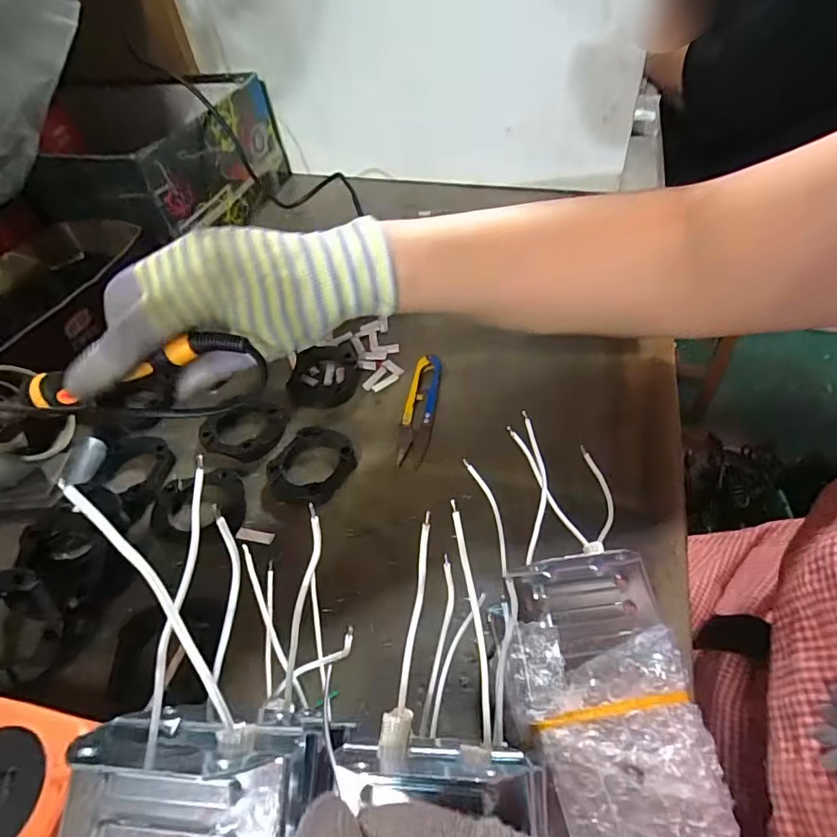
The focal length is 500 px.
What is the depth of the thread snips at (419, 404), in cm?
35.8
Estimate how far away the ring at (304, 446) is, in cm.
33.5
